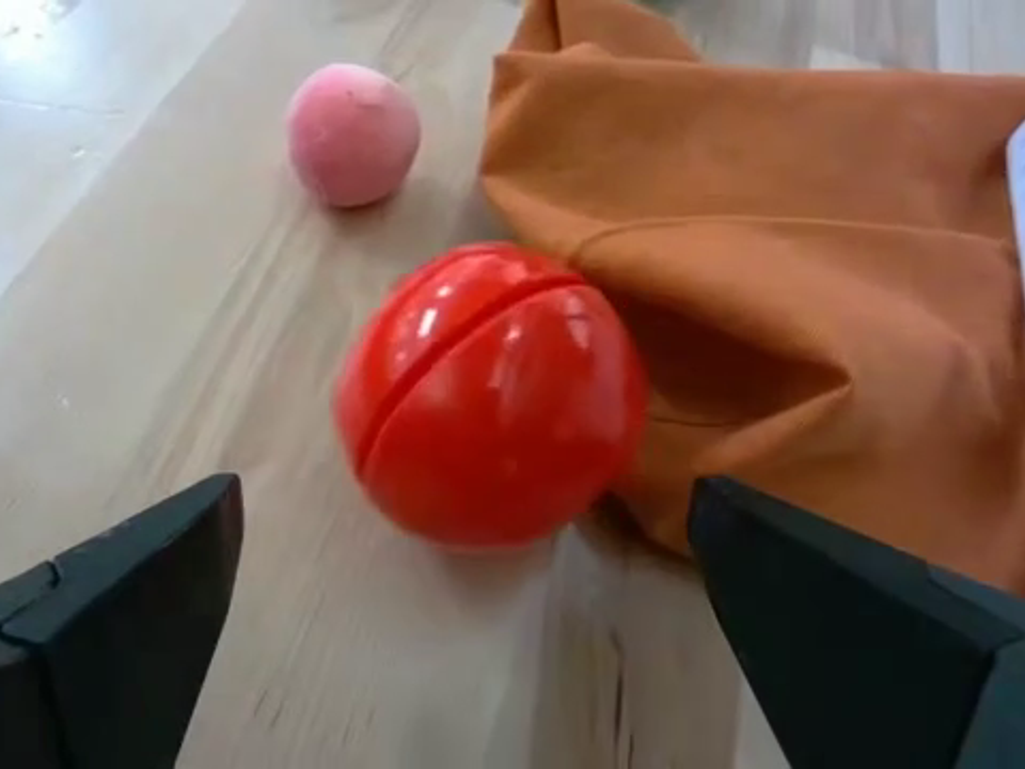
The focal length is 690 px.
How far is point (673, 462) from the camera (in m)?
0.131
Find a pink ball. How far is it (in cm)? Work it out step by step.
Pixel: (353, 133)
Edges: (353, 65), (353, 206)
Span in pixels = 206 - 65 = 141 px
Actual span ~ 3.2 cm
Depth = focal length * actual span / span in pixels = 690 * 3.2 / 141 = 15.7 cm
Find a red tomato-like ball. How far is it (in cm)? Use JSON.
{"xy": [490, 396], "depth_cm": 10.5}
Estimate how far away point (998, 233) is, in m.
0.184
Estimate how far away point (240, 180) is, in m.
0.182
